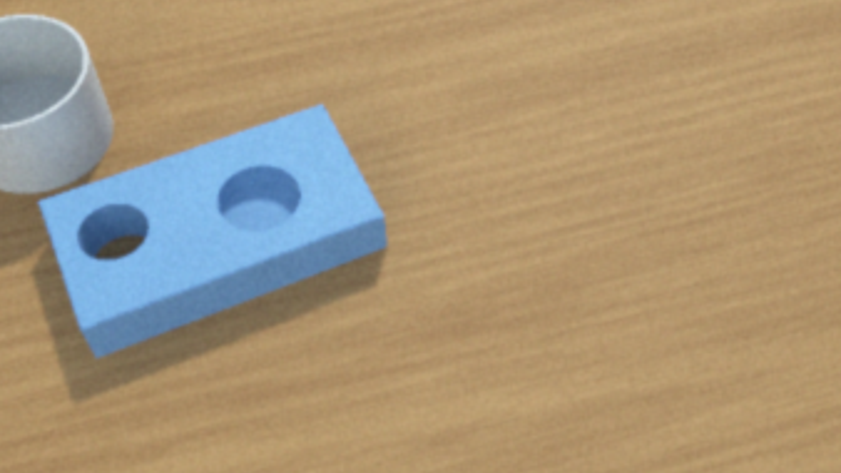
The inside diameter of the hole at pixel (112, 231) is 0.7 inches.
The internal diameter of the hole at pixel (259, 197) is 0.9 inches.
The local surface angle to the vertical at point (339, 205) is 90°.
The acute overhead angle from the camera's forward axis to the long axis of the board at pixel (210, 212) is 68°.
